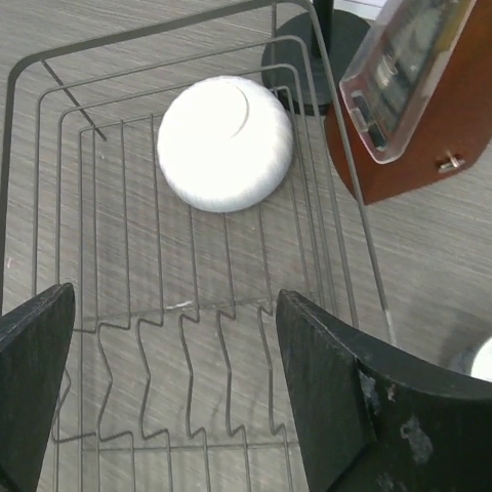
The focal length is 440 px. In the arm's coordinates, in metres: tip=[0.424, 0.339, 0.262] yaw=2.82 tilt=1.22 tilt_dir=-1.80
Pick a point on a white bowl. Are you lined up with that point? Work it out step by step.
White bowl: at (224, 135)
Spot straight below the gripper: (249, 357)
Error right in the picture: about -0.002 m
Error up in the picture: about 0.155 m
Picture right, in the arm's axes = (cos(yaw), sin(yaw)) = (cos(2.82), sin(2.82)) = (-0.949, 0.316)
Picture up, in the arm's axes = (-sin(yaw), cos(yaw)) = (-0.316, -0.949)
Move = error right * picture right + error up * picture up = -0.002 * (-0.949, 0.316) + 0.155 * (-0.316, -0.949) = (-0.047, -0.148) m
Target = tip + move = (0.424, 0.339) + (-0.047, -0.148) = (0.377, 0.191) m
Length of the move = sqrt((-0.047)^2 + (-0.148)^2) = 0.155 m
Lined up (within 0.02 m)? 0.155 >= 0.02, so no
